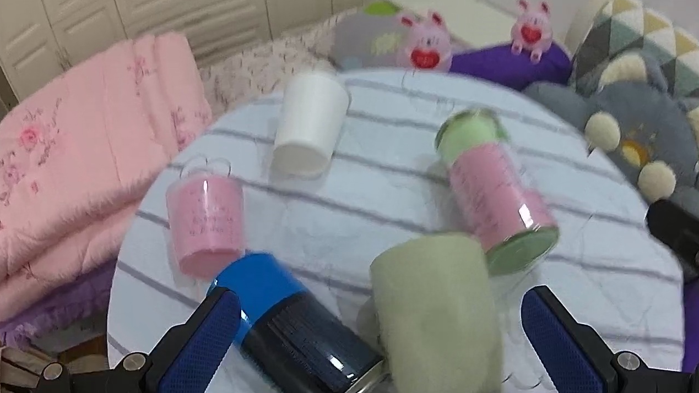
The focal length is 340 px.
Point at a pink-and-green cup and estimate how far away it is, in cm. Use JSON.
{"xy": [497, 187], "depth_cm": 23.9}
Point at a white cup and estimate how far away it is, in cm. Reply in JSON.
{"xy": [309, 124], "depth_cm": 29.2}
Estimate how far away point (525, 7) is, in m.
0.731
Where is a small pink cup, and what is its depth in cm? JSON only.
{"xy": [207, 223], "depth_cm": 22.6}
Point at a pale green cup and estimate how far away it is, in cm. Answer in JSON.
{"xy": [436, 325], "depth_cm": 17.1}
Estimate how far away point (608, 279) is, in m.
0.246
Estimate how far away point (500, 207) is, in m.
0.231
